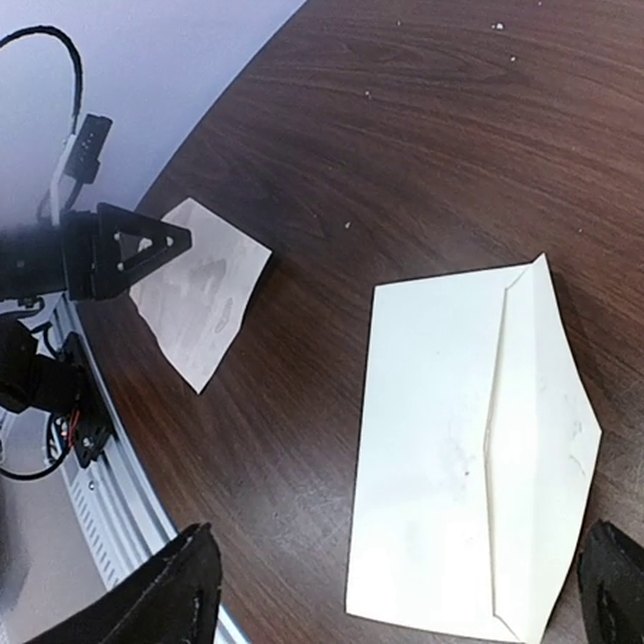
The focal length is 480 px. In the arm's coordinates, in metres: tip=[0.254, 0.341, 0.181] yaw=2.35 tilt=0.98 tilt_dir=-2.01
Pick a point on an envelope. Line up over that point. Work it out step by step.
Envelope: pixel (480, 432)
Spot straight below the gripper: (543, 535)
Gap right in the picture ~ -0.031 m
Gap up in the picture ~ 0.061 m
Picture right, in the arm's axes = (cos(yaw), sin(yaw)) = (cos(2.35), sin(2.35)) = (-0.703, 0.711)
Picture up, in the arm's axes = (-sin(yaw), cos(yaw)) = (-0.711, -0.703)
Move = gap right * picture right + gap up * picture up = -0.031 * (-0.703, 0.711) + 0.061 * (-0.711, -0.703) = (-0.022, -0.065) m
Target = tip + move = (0.254, 0.341) + (-0.022, -0.065) = (0.232, 0.276) m
Distance to move = sqrt((-0.022)**2 + (-0.065)**2) = 0.069 m
Lined up before the move (within 0.02 m)? 0.069 >= 0.02, so no
